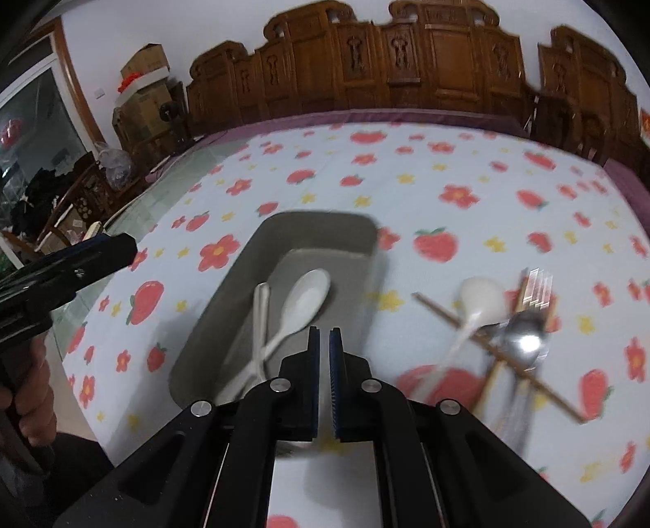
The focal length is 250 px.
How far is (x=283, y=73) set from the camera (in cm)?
109.6

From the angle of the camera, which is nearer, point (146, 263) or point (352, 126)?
point (146, 263)

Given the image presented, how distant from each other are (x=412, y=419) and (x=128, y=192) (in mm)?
1911

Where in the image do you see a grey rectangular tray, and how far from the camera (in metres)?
[367, 233], 0.233 metres

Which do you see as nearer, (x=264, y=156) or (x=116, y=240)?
(x=116, y=240)

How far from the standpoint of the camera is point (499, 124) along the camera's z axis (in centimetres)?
73.9

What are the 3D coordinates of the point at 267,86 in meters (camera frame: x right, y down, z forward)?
(-0.330, -1.036, 1.174)

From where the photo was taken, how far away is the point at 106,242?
0.10 meters

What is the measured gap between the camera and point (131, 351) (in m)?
0.24

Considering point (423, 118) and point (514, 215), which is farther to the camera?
point (423, 118)

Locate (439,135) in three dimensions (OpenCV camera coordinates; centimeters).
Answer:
(24.5, -27.8, 45.3)

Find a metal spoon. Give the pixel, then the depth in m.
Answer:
[525, 339], 0.143 m

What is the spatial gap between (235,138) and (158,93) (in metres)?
0.96

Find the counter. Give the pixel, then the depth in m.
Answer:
[467, 169], 0.346 m

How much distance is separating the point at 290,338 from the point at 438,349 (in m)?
0.13

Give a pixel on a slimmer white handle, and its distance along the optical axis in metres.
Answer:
(260, 308), 0.242 metres

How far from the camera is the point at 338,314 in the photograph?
0.22 metres

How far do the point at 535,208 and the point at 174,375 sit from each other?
458 millimetres

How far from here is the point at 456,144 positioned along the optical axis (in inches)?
16.24

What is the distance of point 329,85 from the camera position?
1.06 meters

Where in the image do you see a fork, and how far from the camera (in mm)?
(537,286), 186 mm

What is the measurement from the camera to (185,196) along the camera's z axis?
0.51 metres

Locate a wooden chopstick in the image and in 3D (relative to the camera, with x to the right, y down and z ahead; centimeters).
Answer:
(488, 346), at (13.5, 6.6, 16.9)
